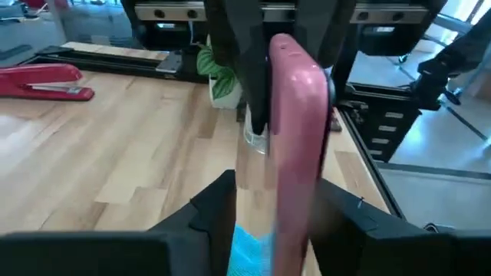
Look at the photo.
Right now, the microfiber cloth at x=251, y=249 is 19.0 centimeters from the gripper tips.
